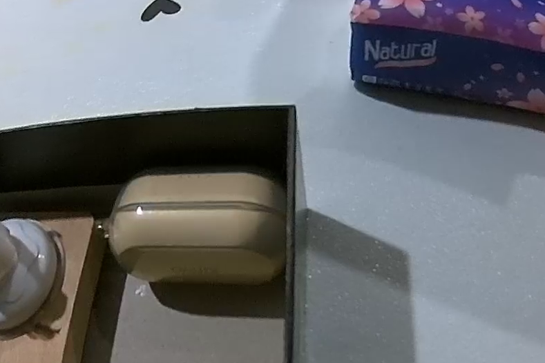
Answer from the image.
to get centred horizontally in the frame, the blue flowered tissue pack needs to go left.
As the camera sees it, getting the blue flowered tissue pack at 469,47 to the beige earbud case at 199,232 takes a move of 4.3 in to the left, 3.3 in down and 1.1 in back.
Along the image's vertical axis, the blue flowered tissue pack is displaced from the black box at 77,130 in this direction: up.
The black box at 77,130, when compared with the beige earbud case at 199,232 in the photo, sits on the left.
